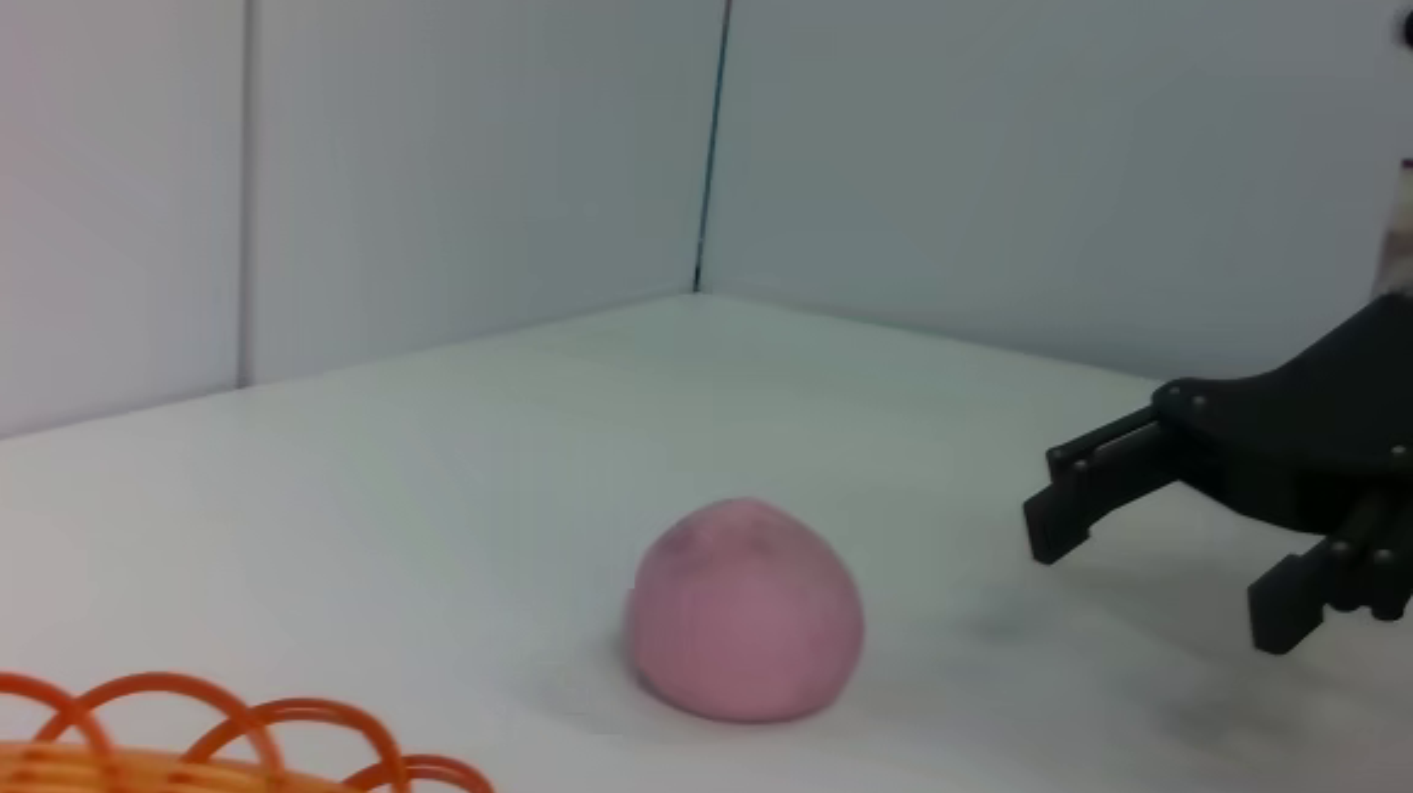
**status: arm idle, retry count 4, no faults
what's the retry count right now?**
The retry count is 4.

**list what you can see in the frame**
A pink roundish object, part of an orange woven basket-like item, a black gripper, a white surface and pale wall panels.

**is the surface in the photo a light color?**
yes, it's whitish

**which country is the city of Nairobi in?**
Nairobi is in Kenya.

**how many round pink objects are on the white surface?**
just one

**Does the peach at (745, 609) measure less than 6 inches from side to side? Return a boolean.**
True

